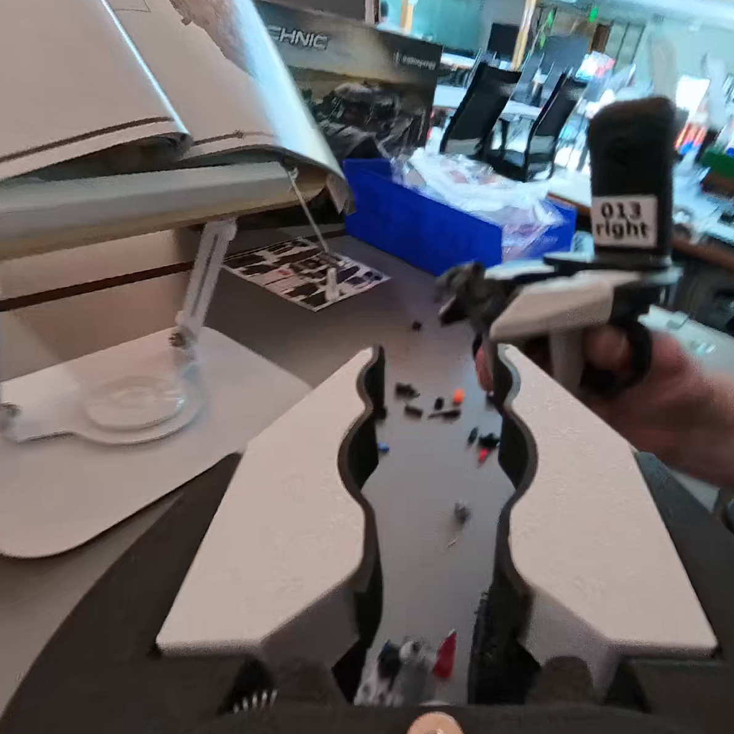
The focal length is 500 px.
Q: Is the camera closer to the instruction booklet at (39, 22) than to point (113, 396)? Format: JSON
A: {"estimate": true}
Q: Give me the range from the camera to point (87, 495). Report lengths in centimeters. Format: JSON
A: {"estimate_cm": 32.2}
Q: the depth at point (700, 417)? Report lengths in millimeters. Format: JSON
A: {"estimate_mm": 273}
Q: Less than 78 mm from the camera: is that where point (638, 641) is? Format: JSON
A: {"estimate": true}
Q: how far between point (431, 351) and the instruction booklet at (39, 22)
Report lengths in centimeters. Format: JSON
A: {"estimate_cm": 37.1}
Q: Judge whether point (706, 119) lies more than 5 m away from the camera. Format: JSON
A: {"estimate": false}
